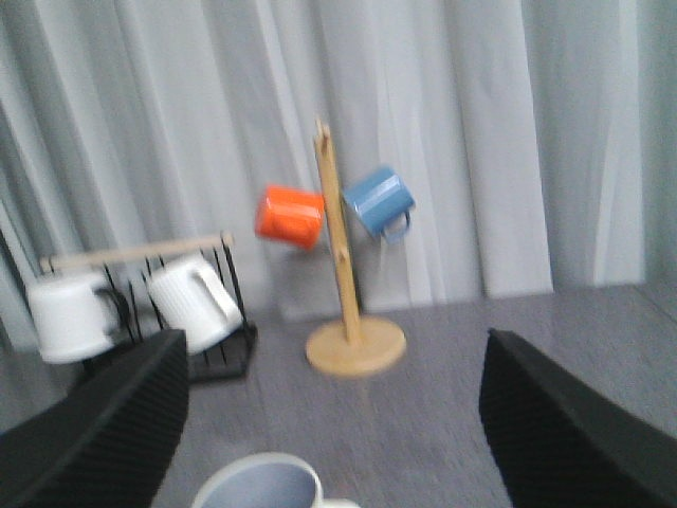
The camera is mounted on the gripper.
Comparing the point at (641, 86) and the point at (139, 171), the smaller distance from the camera belongs to the point at (641, 86).
Comparing the point at (570, 151) and the point at (17, 298), the smaller distance from the camera belongs to the point at (570, 151).
The scene depth at the point at (191, 306) is 0.640 meters.
The point at (334, 243) and the point at (17, 298) are 0.558 meters apart.
A straight line from the point at (641, 86) to the point at (139, 171) would be 0.696 meters long.
From where the picture was taken, the point at (179, 42) is about 0.712 meters away.
Along the camera's viewing axis, the point at (334, 243) is 0.659 meters out.
